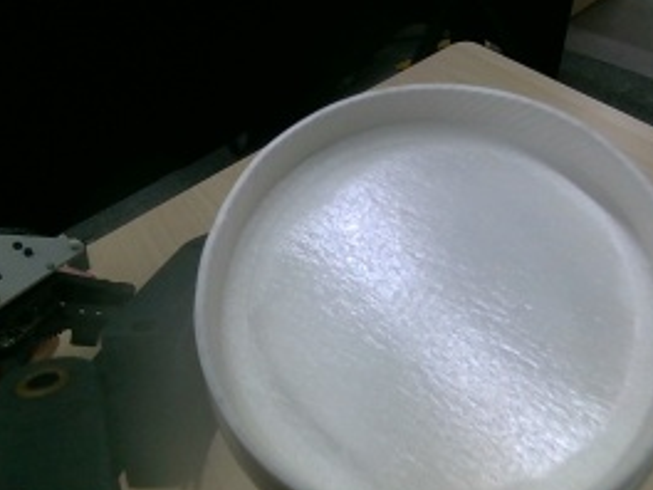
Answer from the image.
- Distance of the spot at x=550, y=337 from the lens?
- 7.2 centimetres, roughly.
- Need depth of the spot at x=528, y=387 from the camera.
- It's 6.9 centimetres away.
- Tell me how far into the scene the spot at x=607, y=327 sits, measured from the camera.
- The depth is 7.1 centimetres.
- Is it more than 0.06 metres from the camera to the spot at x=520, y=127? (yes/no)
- yes
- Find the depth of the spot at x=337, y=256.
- I'd estimate 8.2 centimetres.
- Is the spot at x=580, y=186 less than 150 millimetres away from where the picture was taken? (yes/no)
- yes
